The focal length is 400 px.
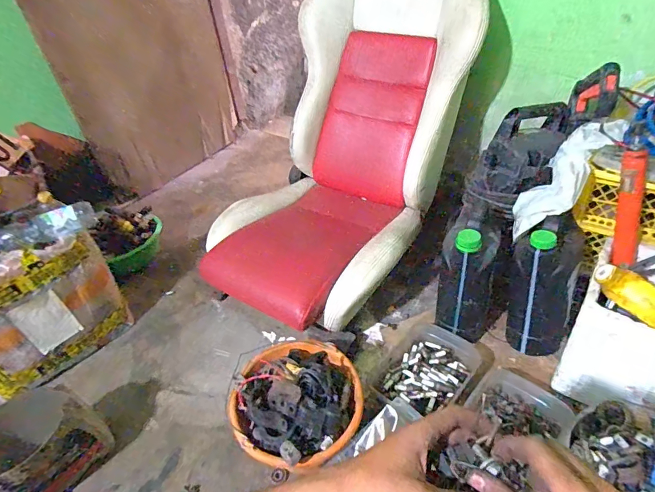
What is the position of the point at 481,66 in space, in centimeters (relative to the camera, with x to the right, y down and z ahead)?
(43.3, -50.2, 111.3)

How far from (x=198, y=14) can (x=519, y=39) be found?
1.233 m

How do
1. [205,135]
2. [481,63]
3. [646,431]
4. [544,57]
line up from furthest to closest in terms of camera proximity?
[205,135], [481,63], [544,57], [646,431]

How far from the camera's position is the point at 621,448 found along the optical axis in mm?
666

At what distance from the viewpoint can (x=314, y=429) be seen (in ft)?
2.225

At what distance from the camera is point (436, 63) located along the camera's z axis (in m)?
1.017

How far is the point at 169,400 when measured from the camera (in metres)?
0.936

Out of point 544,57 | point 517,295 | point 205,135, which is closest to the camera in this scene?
point 517,295

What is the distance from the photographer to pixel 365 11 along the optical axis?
111.5cm

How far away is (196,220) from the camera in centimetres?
156.7

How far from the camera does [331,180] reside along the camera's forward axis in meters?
1.262

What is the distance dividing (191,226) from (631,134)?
1357 mm

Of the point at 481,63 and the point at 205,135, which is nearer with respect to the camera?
the point at 481,63

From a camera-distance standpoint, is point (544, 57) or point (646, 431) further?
point (544, 57)

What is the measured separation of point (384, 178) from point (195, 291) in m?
0.658

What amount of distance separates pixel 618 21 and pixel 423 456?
1051 millimetres

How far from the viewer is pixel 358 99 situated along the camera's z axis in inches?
44.92

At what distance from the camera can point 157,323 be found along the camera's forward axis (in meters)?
1.136

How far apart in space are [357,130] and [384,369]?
26.63 inches

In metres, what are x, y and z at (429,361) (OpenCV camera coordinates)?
(0.232, 0.263, 0.904)

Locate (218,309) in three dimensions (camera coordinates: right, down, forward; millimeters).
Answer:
(-317, 183, 1154)

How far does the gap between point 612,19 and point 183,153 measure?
5.052ft

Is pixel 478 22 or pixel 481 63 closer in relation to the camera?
pixel 478 22
